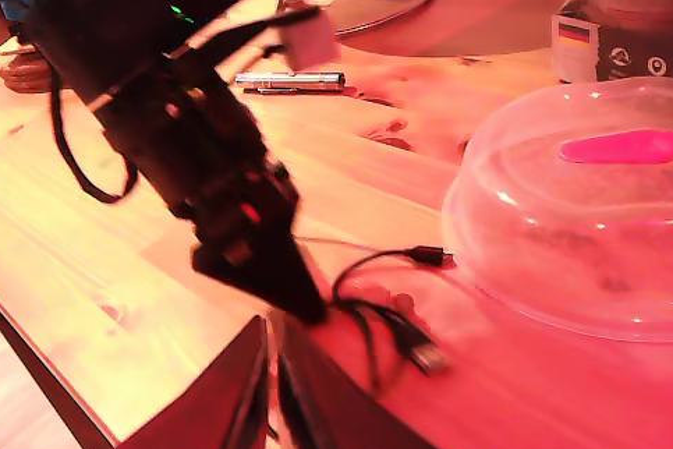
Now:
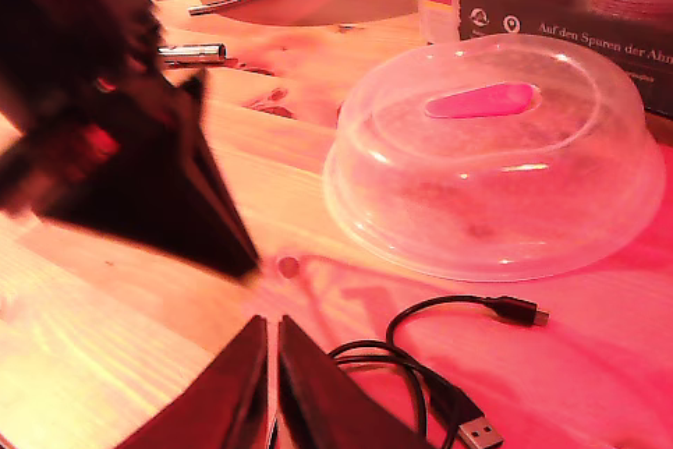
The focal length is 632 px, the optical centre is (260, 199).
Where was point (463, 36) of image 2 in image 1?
[601, 76]
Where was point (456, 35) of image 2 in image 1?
[593, 74]
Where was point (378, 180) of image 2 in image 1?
[502, 222]
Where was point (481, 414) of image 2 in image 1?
out of view
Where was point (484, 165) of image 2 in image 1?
[623, 216]
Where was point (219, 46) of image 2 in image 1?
[339, 75]
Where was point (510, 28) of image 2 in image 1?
[655, 70]
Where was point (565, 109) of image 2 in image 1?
out of view
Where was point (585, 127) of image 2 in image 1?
out of view
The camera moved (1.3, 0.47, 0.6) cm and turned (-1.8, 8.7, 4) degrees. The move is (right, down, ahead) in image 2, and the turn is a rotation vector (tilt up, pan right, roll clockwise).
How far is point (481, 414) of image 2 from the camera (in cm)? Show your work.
In image 1: out of view, so can't triangulate
Estimated depth ≈ 26.7 cm
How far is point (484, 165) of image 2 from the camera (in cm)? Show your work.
In image 1: (623, 216)
Lens distortion: small
Corrected for the turn = (623, 216) rotated by (1.8, -8.7, -4) degrees = (505, 175)
Parallax in x = 505 − 484 = 21 px
Pixels from centre = 505 − 260 = 245 px
Depth = (focal length × move right − pixels from centre × move ahead) / parallax = (632 × 1.3 − 245 × 0.6) / 21 = (821.6 − 147) / 21 = 674.6 / 21 = 32.1 cm
